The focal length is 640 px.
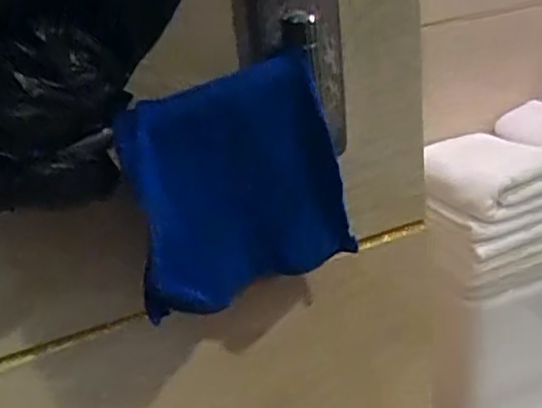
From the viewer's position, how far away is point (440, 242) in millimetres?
986

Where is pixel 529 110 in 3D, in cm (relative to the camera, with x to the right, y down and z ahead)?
(44.7, -16.2, 110.5)

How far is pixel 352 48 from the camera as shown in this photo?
15.36 inches

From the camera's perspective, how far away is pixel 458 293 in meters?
1.057

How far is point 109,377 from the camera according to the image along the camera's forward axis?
39.3 centimetres

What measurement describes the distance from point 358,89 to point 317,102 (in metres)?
0.079

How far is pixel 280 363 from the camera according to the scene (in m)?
0.450

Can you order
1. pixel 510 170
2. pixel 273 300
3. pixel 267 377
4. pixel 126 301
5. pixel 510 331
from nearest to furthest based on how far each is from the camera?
1. pixel 126 301
2. pixel 273 300
3. pixel 267 377
4. pixel 510 170
5. pixel 510 331

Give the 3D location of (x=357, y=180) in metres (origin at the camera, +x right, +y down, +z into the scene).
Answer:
(0.056, -0.015, 0.416)

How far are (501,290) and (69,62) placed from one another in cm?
96.3

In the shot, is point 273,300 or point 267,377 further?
point 267,377

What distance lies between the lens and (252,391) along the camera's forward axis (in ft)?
1.487

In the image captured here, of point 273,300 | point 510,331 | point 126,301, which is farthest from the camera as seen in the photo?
point 510,331

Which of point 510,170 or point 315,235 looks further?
point 510,170

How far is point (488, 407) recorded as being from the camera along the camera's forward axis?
1.247 metres

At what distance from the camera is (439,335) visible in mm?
1099

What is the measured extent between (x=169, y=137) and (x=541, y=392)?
119.9 centimetres

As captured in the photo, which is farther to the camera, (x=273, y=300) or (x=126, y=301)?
(x=273, y=300)

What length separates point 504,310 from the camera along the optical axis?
111.4 centimetres

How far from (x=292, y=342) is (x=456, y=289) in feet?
2.215

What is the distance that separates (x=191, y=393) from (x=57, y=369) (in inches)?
3.75

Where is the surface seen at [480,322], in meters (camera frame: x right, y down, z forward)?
(0.365, 0.207, 1.113)

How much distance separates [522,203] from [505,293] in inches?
6.58
